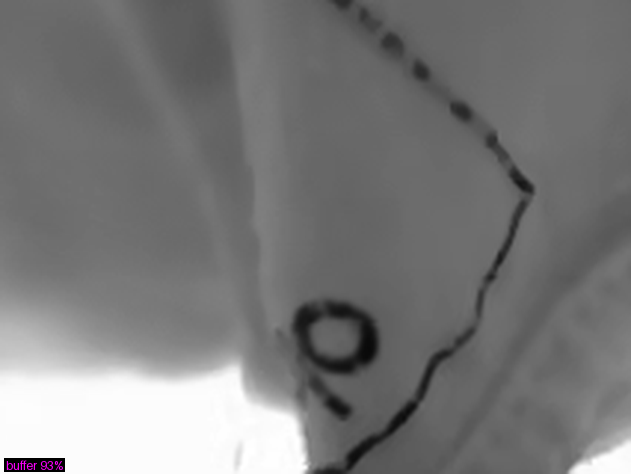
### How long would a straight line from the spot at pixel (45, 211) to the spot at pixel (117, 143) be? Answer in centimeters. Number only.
1.8

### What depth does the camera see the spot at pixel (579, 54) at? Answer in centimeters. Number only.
11.3

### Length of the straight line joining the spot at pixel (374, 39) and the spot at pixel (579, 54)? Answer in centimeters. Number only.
2.5

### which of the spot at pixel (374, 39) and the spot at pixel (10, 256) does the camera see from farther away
spot at pixel (10, 256)

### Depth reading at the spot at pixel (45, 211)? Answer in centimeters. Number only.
15.3

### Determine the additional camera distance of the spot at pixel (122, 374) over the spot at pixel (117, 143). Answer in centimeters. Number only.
2.2

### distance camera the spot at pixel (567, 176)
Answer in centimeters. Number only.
11.5

